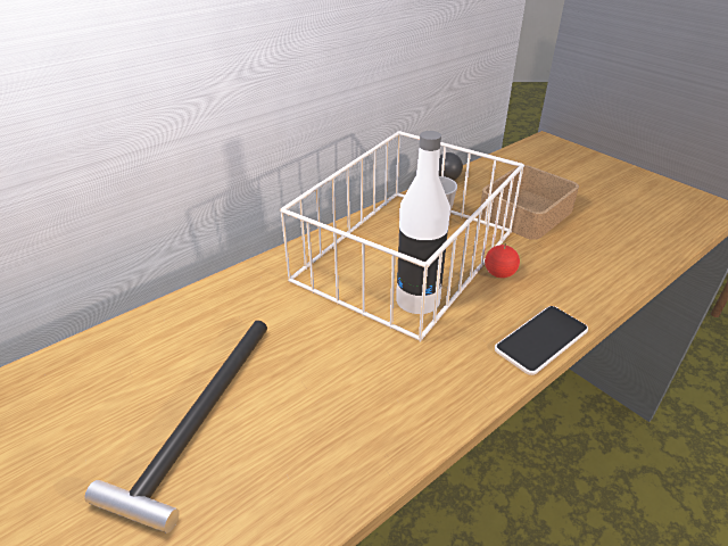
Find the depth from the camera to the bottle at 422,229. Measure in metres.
Approx. 0.809 meters

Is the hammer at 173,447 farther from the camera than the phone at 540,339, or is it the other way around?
The phone

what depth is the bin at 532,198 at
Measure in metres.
Approx. 1.206 meters

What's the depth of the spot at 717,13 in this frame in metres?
Approx. 1.081 meters

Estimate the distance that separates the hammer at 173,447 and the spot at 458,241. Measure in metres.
Approx. 0.647 meters

